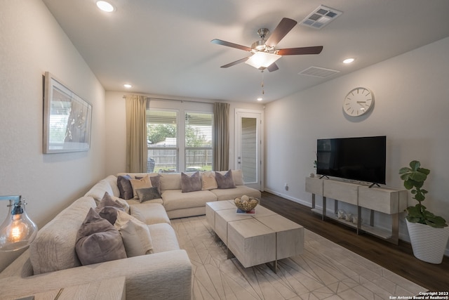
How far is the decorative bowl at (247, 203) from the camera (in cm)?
250.0
